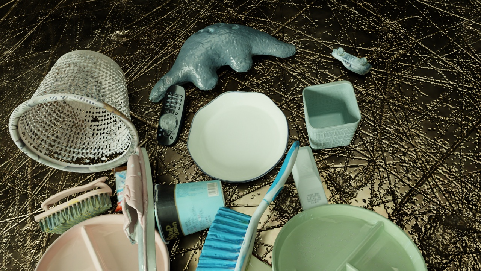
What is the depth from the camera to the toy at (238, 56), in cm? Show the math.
Edge pixels: (150, 100), (288, 43)
True size across the view ≈ 34.2 cm
Size in pixels = sqrt((288 - 150)^2 + (100 - 43)^2) = 149 px
Focal length ≈ 340 px
Depth = focal length * true size / size in pixels = 340 * 34.2 / 149 = 78.0 cm
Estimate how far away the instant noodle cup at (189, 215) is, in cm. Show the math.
Edge pixels: (154, 205), (224, 205)
True size across the view ≈ 12.9 cm
Size in pixels = 224 - 154 = 70 px
Depth = focal length * true size / size in pixels = 340 * 12.9 / 70 = 62.7 cm
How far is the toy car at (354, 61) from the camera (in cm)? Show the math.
Edge pixels: (331, 53), (370, 69)
True size across the view ≈ 9.1 cm
Size in pixels = sqrt((370 - 331)^2 + (69 - 53)^2) = 42 px
Depth = focal length * true size / size in pixels = 340 * 9.1 / 42 = 73.7 cm
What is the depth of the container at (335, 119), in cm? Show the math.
Edge pixels: (327, 83), (337, 146)
True size across the view ≈ 12.2 cm
Size in pixels = sqrt((337 - 327)^2 + (146 - 83)^2) = 64 px
Depth = focal length * true size / size in pixels = 340 * 12.2 / 64 = 64.8 cm
